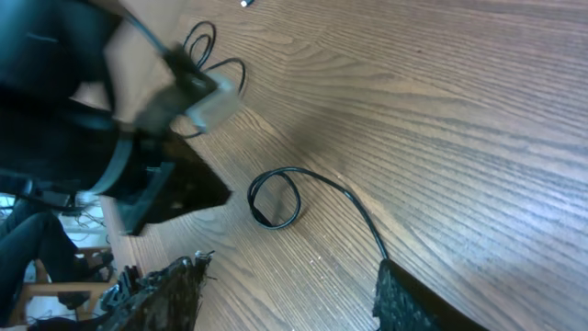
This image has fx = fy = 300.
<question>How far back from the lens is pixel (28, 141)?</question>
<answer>Roughly 16.3 centimetres.</answer>
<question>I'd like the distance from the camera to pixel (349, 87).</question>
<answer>Roughly 34.8 centimetres from the viewpoint.</answer>
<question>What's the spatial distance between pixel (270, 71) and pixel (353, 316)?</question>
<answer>They're about 34.4 centimetres apart.</answer>
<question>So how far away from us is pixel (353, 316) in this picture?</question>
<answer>27.4 centimetres or so.</answer>
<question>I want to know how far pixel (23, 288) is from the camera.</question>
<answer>Approximately 134.1 centimetres.</answer>
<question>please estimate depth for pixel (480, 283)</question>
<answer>Approximately 22.1 centimetres.</answer>
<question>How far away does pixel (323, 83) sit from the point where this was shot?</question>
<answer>About 37.6 centimetres from the camera.</answer>
